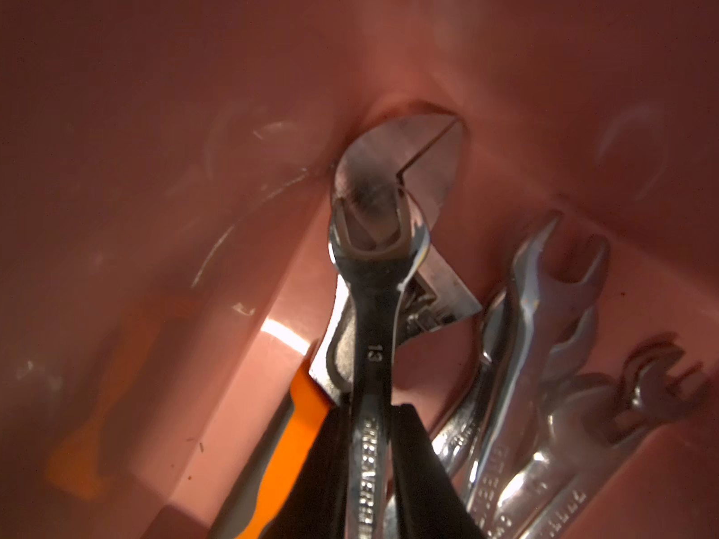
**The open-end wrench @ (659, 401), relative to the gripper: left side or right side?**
Right.

